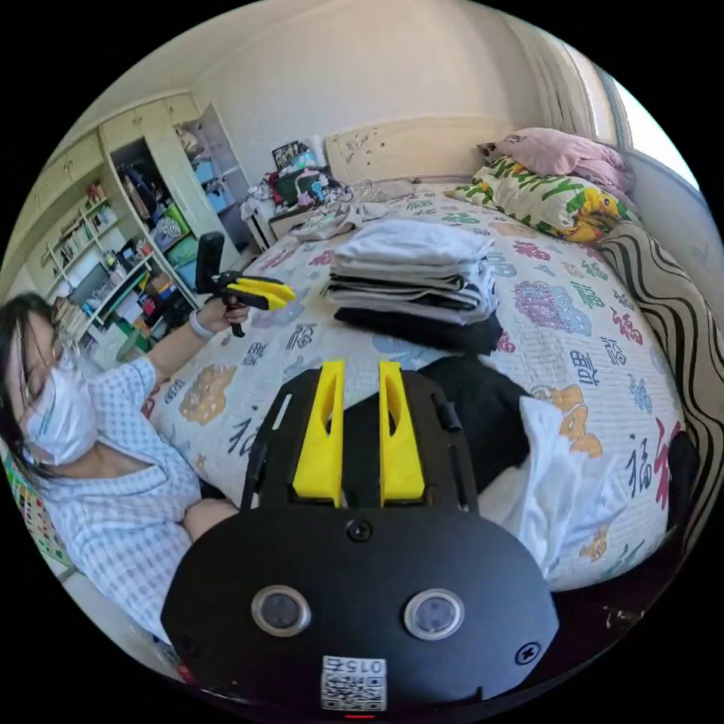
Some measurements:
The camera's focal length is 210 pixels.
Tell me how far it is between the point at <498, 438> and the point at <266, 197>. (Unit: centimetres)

242.1 centimetres

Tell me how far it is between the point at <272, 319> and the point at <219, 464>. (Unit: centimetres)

37.9 centimetres

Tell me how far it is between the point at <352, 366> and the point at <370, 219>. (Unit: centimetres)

87.7 centimetres

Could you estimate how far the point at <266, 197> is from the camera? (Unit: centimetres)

152.3 centimetres

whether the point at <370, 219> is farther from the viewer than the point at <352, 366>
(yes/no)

yes

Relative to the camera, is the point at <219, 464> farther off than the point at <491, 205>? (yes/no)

no

